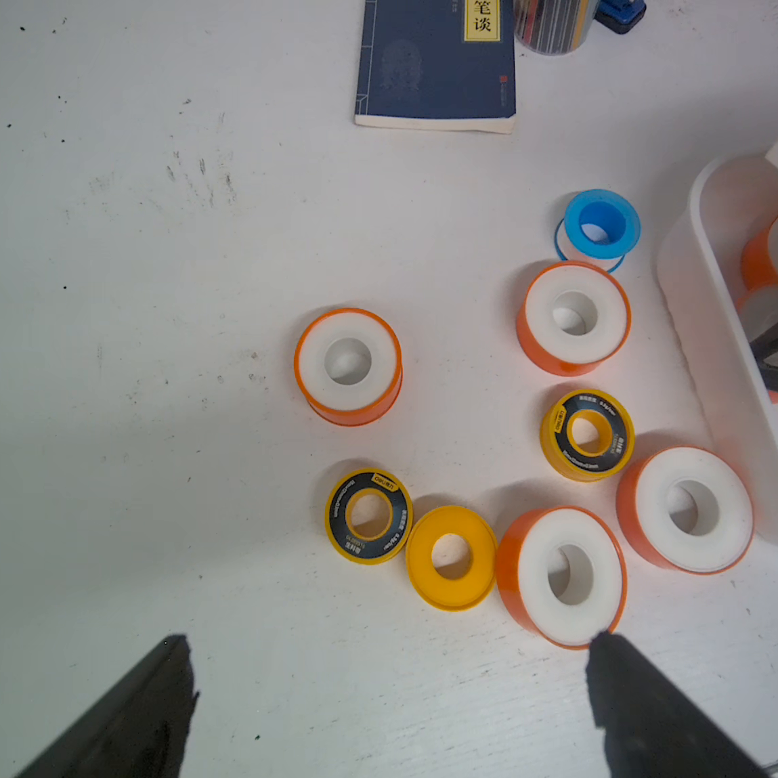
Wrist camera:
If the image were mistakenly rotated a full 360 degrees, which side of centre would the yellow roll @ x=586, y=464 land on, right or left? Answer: Right
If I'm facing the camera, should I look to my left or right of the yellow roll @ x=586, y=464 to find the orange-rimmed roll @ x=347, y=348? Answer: Right
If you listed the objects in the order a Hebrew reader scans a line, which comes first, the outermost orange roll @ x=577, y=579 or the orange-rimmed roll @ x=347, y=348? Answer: The outermost orange roll
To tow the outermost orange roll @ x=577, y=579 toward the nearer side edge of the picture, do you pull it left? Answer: No
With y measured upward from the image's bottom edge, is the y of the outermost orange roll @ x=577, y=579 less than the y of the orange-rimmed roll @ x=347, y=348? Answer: Yes
